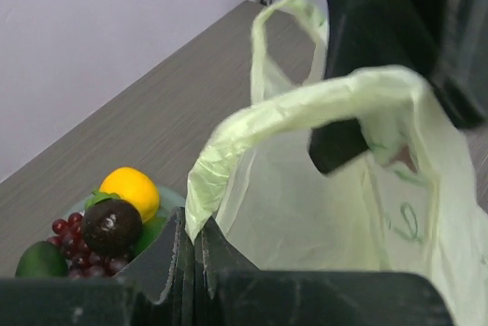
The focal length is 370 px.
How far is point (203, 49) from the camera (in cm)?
72.5
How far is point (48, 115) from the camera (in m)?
0.60
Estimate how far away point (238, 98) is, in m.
0.62
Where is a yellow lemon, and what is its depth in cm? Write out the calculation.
Location: (126, 182)
Edge pixels: (110, 174), (158, 208)
Size in the image = √((158 - 110)² + (208 - 174)²) = 59 px
Real size ≈ 7.4 cm
Distance from the camera = focal length · real size / size in the image = 370 · 7.4 / 59 = 46.4 cm
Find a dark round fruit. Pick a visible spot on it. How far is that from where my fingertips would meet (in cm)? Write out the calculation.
Where the fingertips would meet: at (192, 219), depth ≈ 14.9 cm
Dark round fruit: at (111, 223), depth ≈ 39.1 cm
Ahead = object depth - fingertip depth = 39.1 - 14.9 = 24.2 cm
Right of the fingertips ≈ -9.2 cm
Down from the fingertips ≈ 3.4 cm
Straight-line distance = √(ahead² + right² + down²) = √(24.2² + (-9.2)² + 3.4²) = 26.1 cm
